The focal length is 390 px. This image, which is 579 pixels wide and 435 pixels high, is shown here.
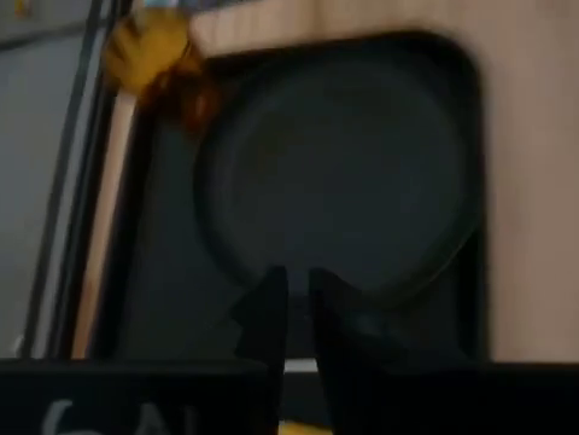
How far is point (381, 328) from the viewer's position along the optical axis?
0.070m

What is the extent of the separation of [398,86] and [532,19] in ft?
0.425

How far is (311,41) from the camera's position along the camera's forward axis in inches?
14.78

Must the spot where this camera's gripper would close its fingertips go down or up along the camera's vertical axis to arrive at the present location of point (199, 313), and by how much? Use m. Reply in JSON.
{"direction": "down", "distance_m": 0.069}

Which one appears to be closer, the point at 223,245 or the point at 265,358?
the point at 265,358

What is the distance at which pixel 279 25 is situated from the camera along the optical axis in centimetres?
42.7

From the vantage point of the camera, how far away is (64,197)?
0.429 metres

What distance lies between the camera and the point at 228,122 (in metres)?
0.392

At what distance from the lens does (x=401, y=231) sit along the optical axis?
1.070 feet

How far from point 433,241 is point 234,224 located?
178 millimetres

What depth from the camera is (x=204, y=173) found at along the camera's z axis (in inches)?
14.98

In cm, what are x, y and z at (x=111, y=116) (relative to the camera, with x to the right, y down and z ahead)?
(-21.9, -12.4, 46.9)

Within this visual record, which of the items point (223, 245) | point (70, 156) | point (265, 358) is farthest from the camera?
point (70, 156)

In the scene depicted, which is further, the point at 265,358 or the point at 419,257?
the point at 419,257

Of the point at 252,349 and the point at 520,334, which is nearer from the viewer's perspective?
the point at 252,349

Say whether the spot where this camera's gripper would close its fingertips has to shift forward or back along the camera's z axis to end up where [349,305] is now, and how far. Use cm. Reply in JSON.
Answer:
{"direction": "back", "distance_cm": 2.9}

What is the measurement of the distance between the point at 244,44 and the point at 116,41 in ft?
0.454

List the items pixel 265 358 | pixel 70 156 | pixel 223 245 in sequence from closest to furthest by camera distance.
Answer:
pixel 265 358, pixel 223 245, pixel 70 156

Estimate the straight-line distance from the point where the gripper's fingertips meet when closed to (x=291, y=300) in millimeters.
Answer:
228

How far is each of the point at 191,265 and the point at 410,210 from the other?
20.7 centimetres

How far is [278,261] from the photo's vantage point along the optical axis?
353 mm

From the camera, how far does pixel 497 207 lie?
1.038 feet

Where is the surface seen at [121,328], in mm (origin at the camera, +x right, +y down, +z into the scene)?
(-166, 109, 374)

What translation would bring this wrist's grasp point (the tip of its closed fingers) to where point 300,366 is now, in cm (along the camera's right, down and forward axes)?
(0.5, 10.3, 21.3)

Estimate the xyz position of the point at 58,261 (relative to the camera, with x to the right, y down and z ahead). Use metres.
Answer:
(-0.251, 0.048, 0.407)

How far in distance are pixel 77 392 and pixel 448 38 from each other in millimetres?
395

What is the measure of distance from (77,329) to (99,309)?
0.032 m
